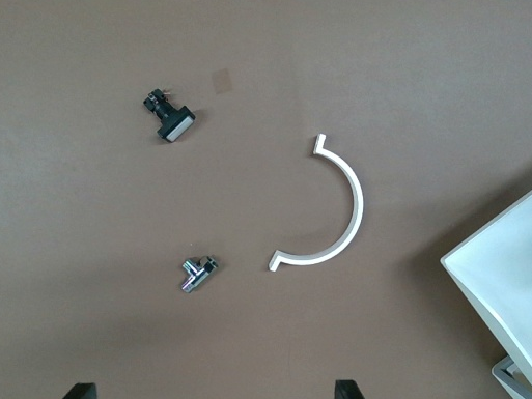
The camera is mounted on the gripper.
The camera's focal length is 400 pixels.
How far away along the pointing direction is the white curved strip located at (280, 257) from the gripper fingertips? 390 mm
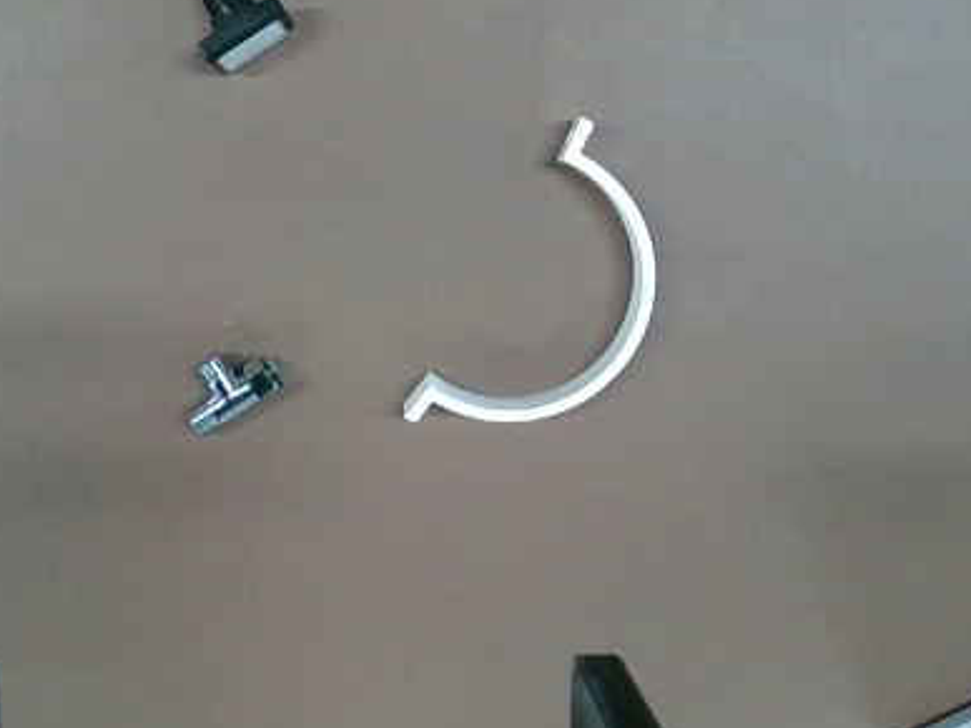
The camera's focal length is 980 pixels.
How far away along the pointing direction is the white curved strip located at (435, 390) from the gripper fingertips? 395 mm
